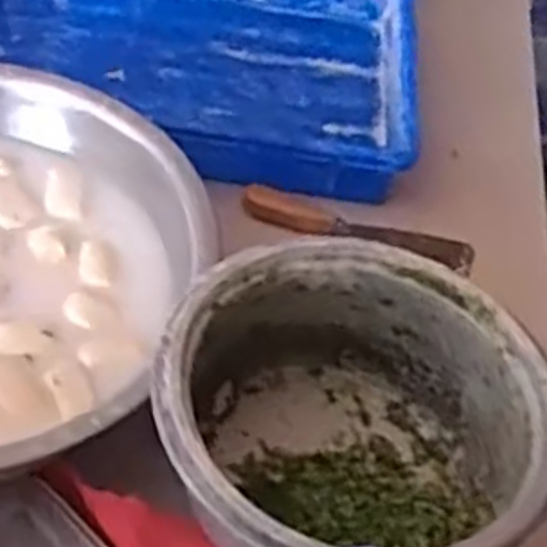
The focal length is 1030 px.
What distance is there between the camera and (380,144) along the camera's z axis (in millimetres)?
1015

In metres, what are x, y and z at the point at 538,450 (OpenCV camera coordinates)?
(0.164, 0.111, 0.658)

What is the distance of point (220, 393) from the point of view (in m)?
0.79

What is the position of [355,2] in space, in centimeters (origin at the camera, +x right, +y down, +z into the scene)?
(8.6, -29.2, 114.6)

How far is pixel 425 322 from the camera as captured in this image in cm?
75.1

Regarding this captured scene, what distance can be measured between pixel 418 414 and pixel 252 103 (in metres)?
0.41

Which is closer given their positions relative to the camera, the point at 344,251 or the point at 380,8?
the point at 344,251

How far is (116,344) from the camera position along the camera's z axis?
735mm

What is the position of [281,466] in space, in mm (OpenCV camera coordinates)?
(6, 141, 746)

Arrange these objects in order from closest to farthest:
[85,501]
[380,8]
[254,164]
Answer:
1. [85,501]
2. [254,164]
3. [380,8]

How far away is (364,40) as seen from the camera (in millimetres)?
1142

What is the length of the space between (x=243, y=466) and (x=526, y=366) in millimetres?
208

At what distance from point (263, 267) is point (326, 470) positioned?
0.15 metres

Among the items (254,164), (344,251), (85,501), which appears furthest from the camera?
(254,164)

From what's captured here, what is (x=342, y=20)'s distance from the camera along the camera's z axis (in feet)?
3.76

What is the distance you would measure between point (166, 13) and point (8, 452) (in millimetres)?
657

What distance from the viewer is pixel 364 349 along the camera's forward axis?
0.80 metres

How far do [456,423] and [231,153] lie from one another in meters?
0.32

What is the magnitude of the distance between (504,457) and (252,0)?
2.087 feet

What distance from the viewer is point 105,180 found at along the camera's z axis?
2.794 feet

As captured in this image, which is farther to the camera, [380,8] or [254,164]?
[380,8]

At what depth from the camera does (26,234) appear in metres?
0.80
